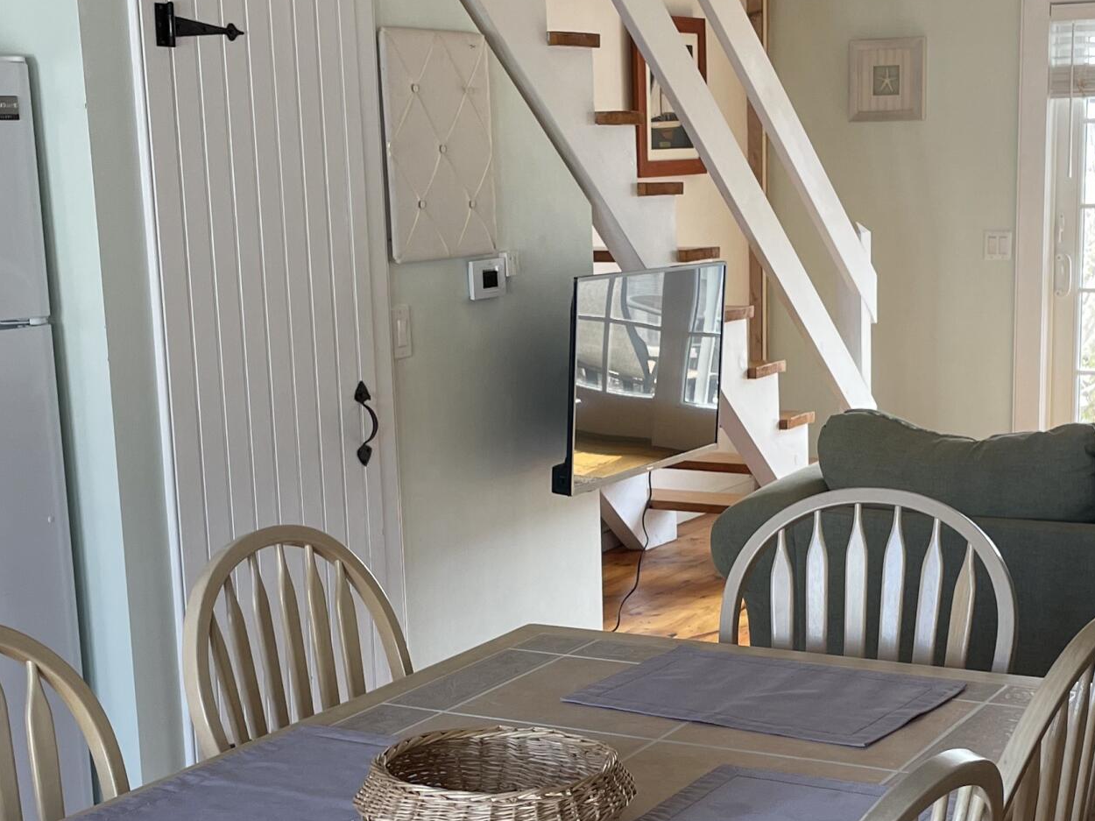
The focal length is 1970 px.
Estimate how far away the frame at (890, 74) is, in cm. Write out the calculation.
Edge pixels: (885, 38), (885, 121)
Physical span ~ 32.5 cm
Span in pixels = 121 - 38 = 83 px
Distance = focal length * physical span / span in pixels = 1970 * 32.5 / 83 = 771.4 cm
